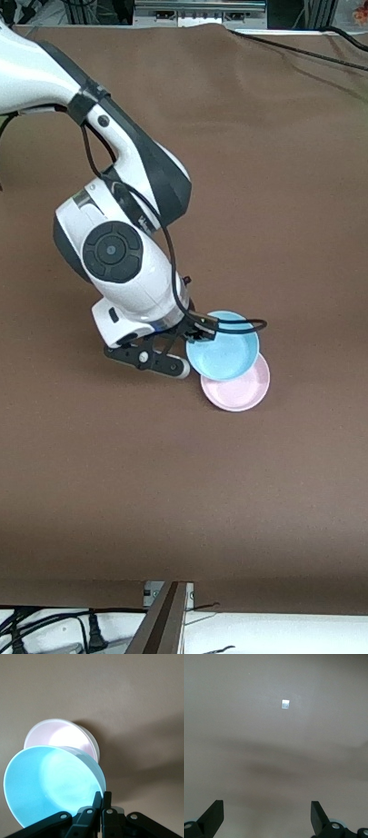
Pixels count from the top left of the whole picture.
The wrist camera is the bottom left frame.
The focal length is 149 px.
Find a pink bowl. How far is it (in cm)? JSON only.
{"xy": [63, 737], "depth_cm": 25.3}
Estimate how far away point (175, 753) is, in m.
0.229
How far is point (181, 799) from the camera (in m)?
0.242
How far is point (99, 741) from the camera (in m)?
0.253
